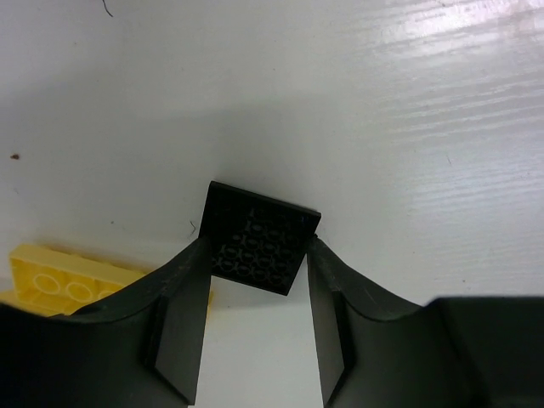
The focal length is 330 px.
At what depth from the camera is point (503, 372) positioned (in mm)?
29

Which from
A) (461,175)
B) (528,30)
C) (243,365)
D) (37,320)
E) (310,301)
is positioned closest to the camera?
(37,320)

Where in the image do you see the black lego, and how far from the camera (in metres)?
(260,234), 0.143 metres

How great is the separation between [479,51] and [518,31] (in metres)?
0.01

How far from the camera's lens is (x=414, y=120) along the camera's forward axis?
119mm

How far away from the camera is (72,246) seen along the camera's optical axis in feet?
0.53

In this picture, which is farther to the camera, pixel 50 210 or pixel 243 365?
pixel 243 365

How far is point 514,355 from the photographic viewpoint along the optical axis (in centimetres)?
3.0

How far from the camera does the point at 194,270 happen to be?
0.351 ft

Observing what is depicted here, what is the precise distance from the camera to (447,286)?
155mm

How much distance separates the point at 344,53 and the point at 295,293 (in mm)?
79

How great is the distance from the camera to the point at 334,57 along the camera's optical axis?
0.11 metres

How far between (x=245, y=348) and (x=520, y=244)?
0.15m

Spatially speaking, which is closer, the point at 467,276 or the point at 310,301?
the point at 310,301

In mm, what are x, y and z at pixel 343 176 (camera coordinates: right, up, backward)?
(27, 11, -132)

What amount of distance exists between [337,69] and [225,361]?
0.17 m

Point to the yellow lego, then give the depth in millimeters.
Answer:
[68,285], 159 millimeters

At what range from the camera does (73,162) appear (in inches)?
5.46

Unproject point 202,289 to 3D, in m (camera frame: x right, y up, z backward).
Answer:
(-0.019, -0.023, -0.088)
